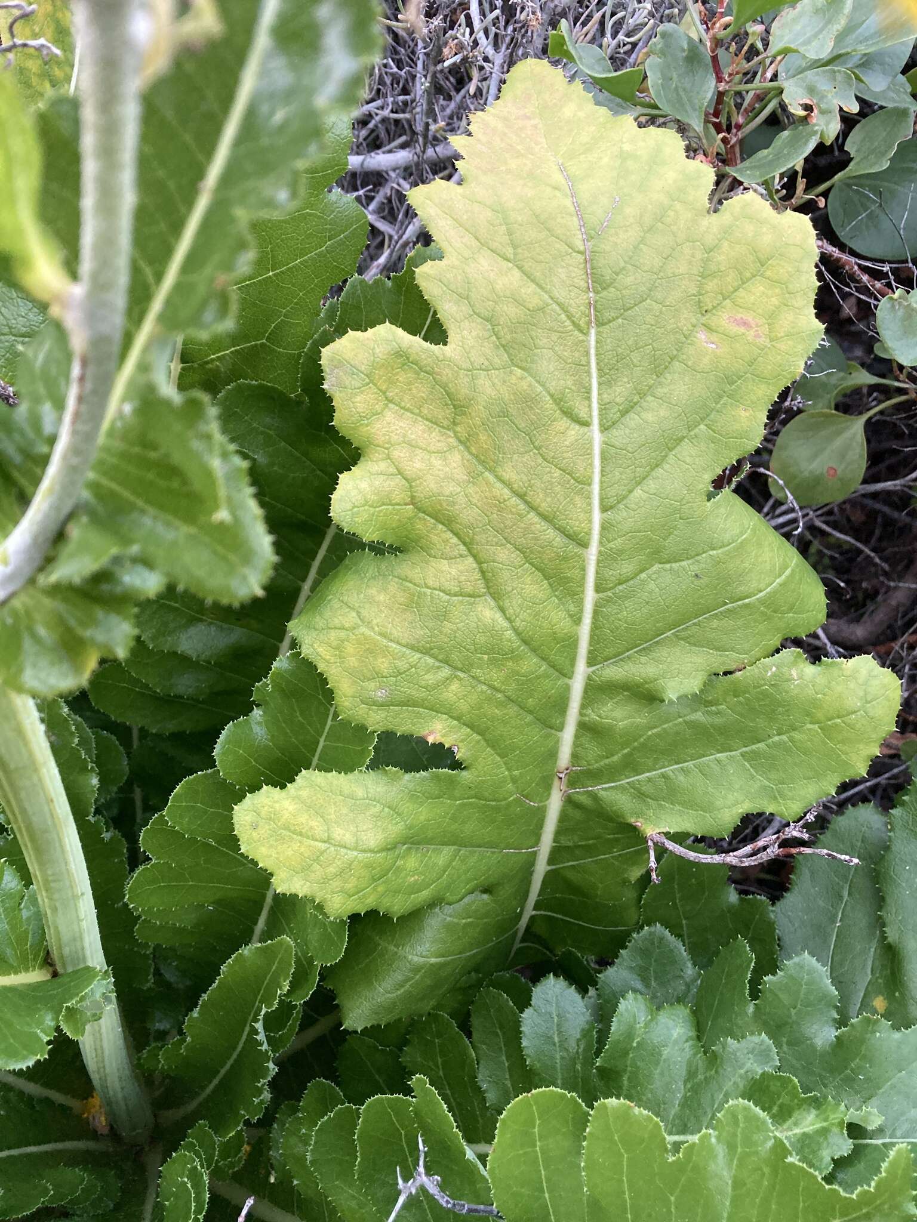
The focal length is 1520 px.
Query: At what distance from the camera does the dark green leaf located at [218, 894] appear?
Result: It's roughly 35cm from the lens.
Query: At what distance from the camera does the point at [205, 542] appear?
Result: It's roughly 21cm from the lens.
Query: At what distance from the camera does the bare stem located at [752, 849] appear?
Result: It's roughly 36cm from the lens.
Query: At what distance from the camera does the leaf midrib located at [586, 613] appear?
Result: It's roughly 33cm from the lens.
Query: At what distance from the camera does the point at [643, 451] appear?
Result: It's roughly 32cm from the lens.
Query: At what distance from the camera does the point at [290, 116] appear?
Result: It's roughly 20cm from the lens.
